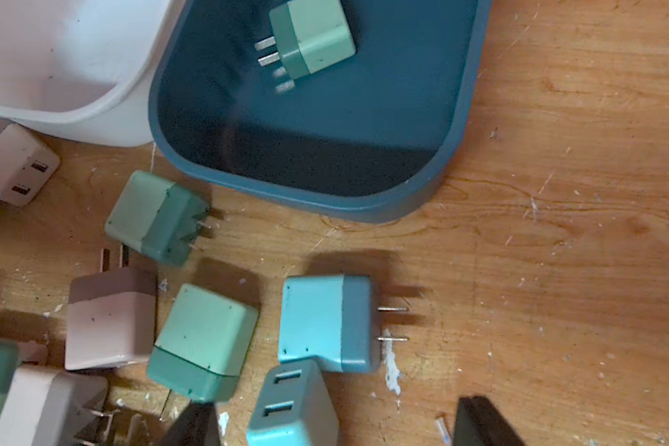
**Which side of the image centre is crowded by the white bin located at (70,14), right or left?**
Left

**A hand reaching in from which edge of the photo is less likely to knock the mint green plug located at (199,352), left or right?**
Right

